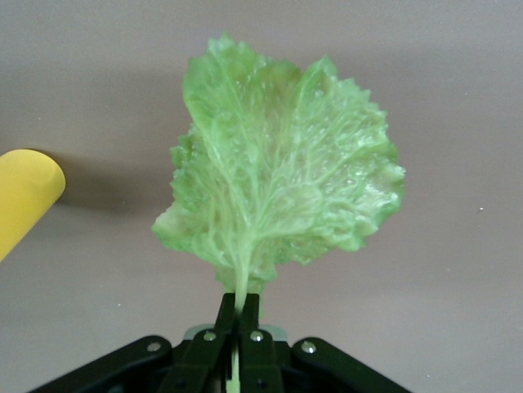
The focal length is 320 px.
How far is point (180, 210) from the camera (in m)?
0.14
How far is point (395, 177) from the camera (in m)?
0.14
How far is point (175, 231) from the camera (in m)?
0.14
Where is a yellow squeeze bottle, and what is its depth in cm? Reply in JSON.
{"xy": [24, 192], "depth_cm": 20.3}
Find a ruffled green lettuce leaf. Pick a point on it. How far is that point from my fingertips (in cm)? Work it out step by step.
Where the fingertips would meet: at (242, 313), depth ~ 16.4 cm
Ruffled green lettuce leaf: at (282, 175), depth ~ 13.0 cm
Ahead = object depth - fingertip depth = 13.0 - 16.4 = -3.4 cm
Right of the fingertips ~ 1.8 cm
Down from the fingertips ~ -6.9 cm
Straight-line distance = sqrt(ahead**2 + right**2 + down**2) = sqrt((-3.4)**2 + 1.8**2 + (-6.9)**2) = 7.9 cm
